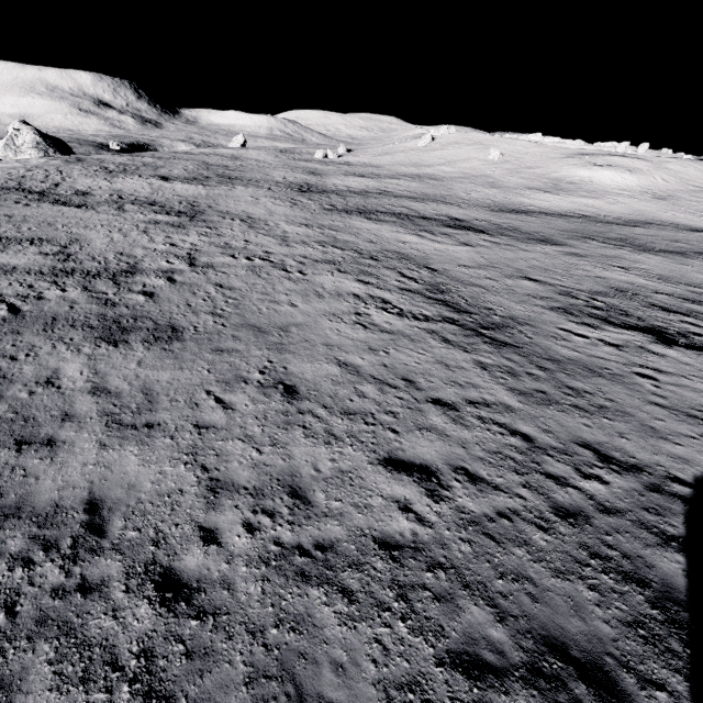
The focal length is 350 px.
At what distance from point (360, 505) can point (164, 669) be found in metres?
4.19

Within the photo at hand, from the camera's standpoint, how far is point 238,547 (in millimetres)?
6895

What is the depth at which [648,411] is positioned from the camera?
11.6 m

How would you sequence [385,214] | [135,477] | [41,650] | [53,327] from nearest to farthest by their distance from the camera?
1. [41,650]
2. [135,477]
3. [53,327]
4. [385,214]

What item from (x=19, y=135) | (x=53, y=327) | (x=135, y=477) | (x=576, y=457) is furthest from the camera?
(x=19, y=135)

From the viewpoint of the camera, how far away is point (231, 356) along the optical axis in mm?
12789

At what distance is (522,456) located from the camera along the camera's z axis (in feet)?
31.1

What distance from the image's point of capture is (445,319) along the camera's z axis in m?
16.9

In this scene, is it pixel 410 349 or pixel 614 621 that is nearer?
pixel 614 621

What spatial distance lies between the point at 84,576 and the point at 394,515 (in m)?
5.92

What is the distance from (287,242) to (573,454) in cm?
2275

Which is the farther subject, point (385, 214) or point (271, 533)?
point (385, 214)

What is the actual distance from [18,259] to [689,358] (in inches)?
1319

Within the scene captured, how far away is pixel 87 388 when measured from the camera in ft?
35.2

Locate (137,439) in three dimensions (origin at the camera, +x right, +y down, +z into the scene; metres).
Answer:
(-5.53, 2.29, 9.09)

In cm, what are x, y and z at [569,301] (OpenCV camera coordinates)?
(1249, -286, 2014)

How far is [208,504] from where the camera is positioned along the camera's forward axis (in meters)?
7.64

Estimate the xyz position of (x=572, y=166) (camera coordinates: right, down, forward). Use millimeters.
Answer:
(45495, -38044, 72250)

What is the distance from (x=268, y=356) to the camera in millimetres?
12969

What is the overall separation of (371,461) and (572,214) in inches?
2165

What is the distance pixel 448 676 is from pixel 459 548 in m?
2.17

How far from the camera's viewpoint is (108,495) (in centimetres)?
767

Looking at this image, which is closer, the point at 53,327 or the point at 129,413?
the point at 129,413
